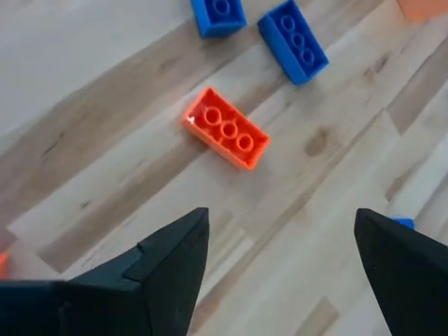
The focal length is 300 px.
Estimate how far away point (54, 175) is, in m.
0.194
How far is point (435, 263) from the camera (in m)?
0.068
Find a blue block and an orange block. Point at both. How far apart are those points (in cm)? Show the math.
Blue block: at (284, 28), depth ≈ 25.2 cm
Orange block: at (214, 119), depth ≈ 22.7 cm
Difference across the image ≈ 9.7 cm
Depth difference = 25.2 − 22.7 = 2.5 cm
Distance = √(difference across the image² + depth difference²) = √(9.7² + 2.5²) = 10.0 cm
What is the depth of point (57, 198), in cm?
19.5
